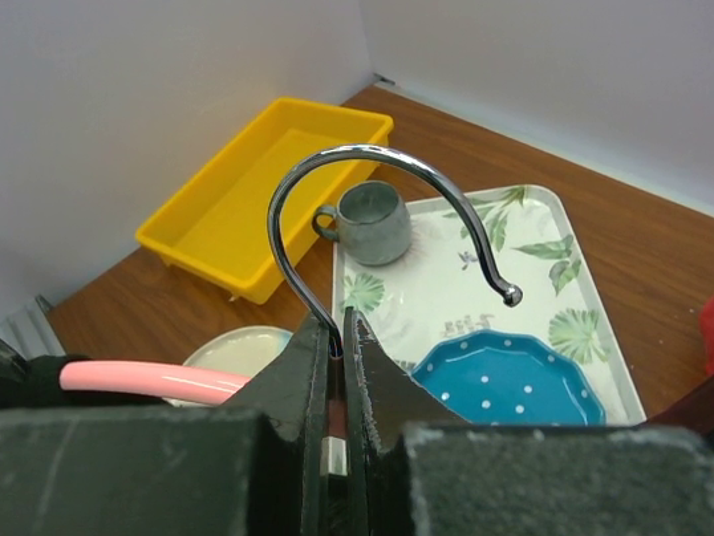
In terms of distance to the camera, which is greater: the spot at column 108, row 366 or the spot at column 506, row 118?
the spot at column 506, row 118
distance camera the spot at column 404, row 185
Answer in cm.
around 80.2 cm
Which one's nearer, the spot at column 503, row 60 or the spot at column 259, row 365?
the spot at column 259, row 365
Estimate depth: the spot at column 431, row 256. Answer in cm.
around 69.5 cm
